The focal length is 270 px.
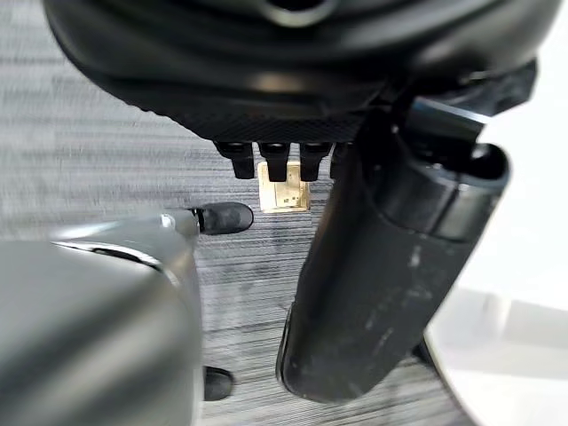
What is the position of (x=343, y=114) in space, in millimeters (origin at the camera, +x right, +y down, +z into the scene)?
(10, -26, 63)

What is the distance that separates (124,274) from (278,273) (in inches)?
20.30

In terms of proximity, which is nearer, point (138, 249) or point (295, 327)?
point (295, 327)

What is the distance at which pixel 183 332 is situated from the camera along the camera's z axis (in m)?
0.132

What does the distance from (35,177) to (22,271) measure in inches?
22.41

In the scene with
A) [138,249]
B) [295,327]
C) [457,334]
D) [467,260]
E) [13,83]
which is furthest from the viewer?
[13,83]

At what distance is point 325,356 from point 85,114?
0.672m

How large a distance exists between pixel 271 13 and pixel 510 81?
4.2 centimetres

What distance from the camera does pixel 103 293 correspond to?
0.369 ft

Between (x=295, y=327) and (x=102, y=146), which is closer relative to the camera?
(x=295, y=327)

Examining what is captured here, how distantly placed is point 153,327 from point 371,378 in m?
0.094

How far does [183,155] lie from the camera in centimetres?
57.0

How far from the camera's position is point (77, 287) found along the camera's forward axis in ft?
0.360

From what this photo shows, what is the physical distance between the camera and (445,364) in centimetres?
30.3

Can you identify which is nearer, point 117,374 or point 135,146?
point 117,374

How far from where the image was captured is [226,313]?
612mm

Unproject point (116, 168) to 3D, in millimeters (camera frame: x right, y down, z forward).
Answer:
(-369, -115, 543)

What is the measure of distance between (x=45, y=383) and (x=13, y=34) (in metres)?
0.748

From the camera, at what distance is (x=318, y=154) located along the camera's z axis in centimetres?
14.1

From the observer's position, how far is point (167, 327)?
4.83 inches

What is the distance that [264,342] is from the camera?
638 millimetres

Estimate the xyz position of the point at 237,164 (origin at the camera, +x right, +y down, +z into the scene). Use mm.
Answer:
(-31, -31, 137)

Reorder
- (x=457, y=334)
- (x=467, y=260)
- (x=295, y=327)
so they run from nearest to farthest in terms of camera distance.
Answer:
1. (x=467, y=260)
2. (x=295, y=327)
3. (x=457, y=334)
